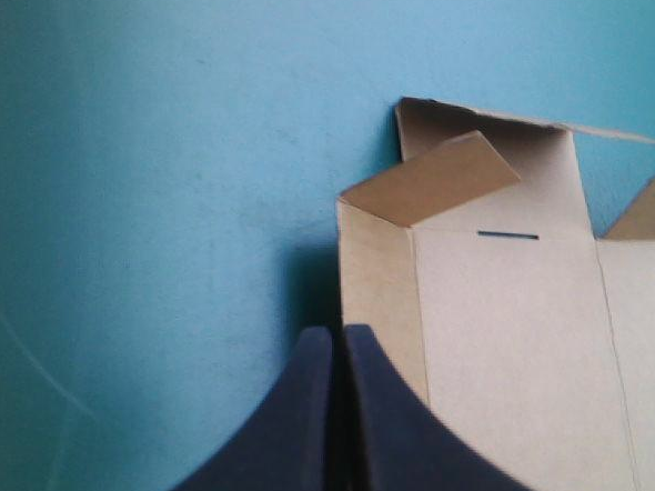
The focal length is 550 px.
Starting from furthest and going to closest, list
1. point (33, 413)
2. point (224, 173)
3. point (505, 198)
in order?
point (505, 198) > point (224, 173) > point (33, 413)

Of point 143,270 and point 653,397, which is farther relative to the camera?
point 653,397

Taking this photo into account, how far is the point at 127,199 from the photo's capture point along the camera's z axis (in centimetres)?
34.3

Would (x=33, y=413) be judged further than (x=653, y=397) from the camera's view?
No

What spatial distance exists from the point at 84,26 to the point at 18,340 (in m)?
0.206

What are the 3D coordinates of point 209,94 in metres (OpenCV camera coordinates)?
(-0.083, -0.106, 0.382)

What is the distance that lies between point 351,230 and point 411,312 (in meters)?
0.089

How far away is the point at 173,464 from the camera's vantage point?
313 mm

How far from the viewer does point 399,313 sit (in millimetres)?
364

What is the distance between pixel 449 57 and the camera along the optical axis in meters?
0.474

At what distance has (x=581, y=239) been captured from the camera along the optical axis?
465 mm

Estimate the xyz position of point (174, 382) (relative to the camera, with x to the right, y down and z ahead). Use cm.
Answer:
(-8.8, 7.9, 32.4)

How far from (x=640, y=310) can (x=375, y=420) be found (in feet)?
1.520

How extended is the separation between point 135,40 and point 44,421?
9.66 inches

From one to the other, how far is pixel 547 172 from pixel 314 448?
452mm

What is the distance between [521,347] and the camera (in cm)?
41.5

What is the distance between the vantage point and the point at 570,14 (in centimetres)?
54.7

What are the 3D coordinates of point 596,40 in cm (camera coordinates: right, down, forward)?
(27.2, -20.8, 55.1)

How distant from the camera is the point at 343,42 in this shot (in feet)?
1.433

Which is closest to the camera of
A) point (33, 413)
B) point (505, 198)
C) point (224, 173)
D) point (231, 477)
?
point (231, 477)

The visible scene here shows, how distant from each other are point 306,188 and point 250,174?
0.136ft

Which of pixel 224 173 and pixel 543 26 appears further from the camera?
pixel 543 26

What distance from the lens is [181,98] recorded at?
0.373 metres
